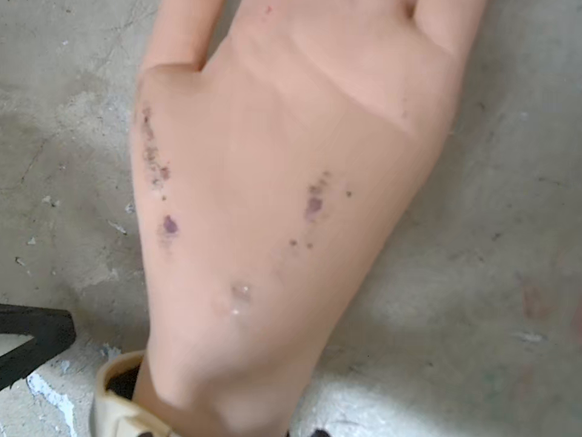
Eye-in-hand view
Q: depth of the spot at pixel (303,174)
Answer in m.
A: 0.097
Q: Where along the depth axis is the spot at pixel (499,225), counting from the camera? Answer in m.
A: 0.122
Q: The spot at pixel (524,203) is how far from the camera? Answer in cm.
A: 12.1
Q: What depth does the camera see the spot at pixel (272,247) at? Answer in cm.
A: 9.6
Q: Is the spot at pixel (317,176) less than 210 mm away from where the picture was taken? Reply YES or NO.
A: YES
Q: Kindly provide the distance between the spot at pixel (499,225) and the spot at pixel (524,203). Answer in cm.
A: 0.8
